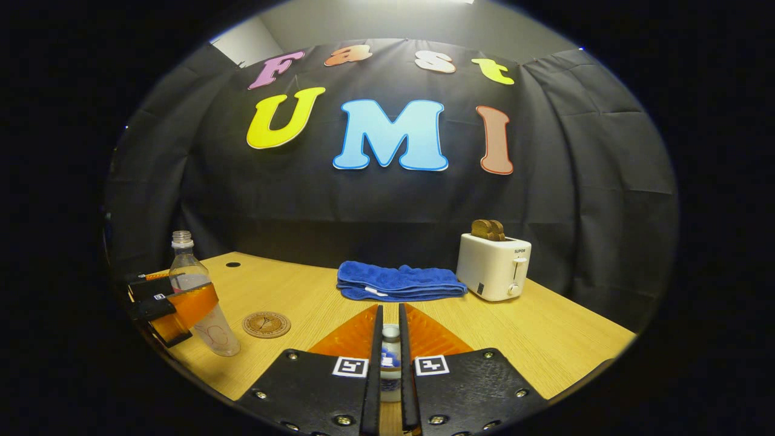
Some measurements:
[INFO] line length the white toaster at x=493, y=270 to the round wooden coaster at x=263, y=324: 49.0 centimetres
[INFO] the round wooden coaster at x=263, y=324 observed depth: 24.2 centimetres
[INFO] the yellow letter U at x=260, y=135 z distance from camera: 56.7 centimetres
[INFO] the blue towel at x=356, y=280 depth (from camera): 46.3 centimetres
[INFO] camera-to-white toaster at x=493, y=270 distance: 38.6 centimetres
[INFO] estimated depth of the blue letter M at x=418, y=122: 59.0 centimetres
